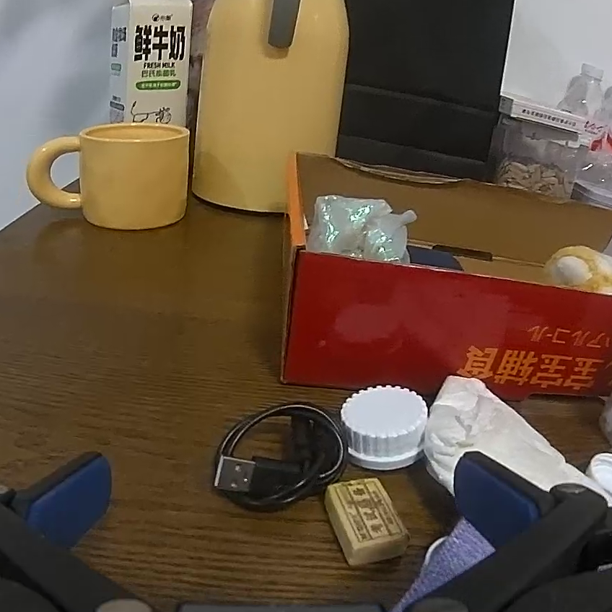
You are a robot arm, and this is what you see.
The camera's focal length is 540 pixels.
The shiny crinkled packet sits, compared with the yellow plush toy, to the left in the photo.
From the white milk carton at <151, 51>, the spot where the yellow plush toy at <597, 270> is lies, in the camera's frame, 0.35 m to the right, 0.25 m down and 0.19 m back.
Pushing the round white ribbed lid to the yellow plush toy moves it, in depth from the camera, farther
To place the white milk carton at <151, 51> at the round white ribbed lid, the robot would have to move it horizontally to the right in the image.
Taking the white milk carton at <151, 51> as reference, the open red cardboard box at <431, 333> appears on the right side in the photo.
The shiny crinkled packet is the target; the vertical direction the round white ribbed lid needs to travel in the image is up.
